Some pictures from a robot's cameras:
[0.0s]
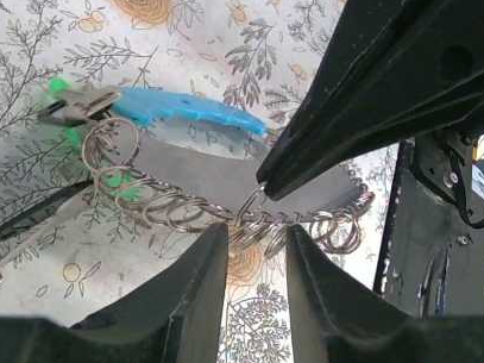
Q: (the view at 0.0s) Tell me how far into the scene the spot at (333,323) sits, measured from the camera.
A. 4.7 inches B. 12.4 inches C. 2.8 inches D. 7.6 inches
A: C.
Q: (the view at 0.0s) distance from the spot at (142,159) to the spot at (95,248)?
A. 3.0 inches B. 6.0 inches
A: A.
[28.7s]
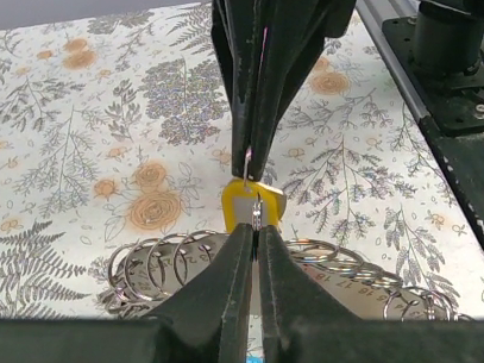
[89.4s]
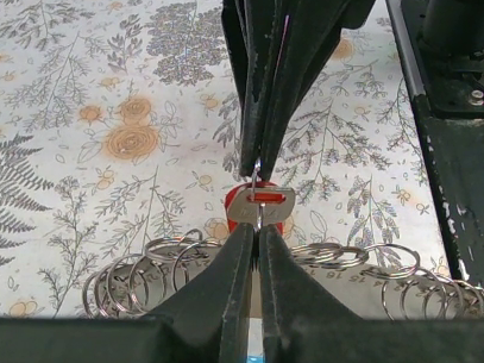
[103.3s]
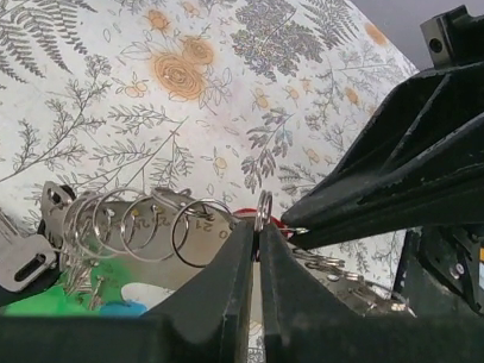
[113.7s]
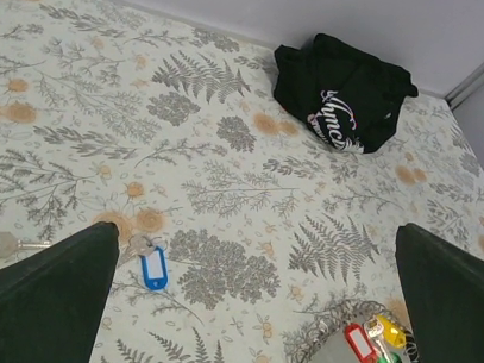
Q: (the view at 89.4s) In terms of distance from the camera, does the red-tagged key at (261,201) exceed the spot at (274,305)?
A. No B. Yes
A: B.
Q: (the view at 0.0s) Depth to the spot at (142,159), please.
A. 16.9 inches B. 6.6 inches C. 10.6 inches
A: B.
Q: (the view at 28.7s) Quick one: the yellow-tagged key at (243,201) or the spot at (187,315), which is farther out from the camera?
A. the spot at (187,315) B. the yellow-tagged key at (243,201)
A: B.
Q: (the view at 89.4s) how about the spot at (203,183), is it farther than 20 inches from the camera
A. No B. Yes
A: A.
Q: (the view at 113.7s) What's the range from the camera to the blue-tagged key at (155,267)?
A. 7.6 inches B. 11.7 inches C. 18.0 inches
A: C.
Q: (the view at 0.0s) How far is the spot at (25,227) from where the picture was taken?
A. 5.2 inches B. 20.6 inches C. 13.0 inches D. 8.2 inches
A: D.
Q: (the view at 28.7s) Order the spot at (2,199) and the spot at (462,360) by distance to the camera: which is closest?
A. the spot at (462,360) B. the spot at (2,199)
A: A.
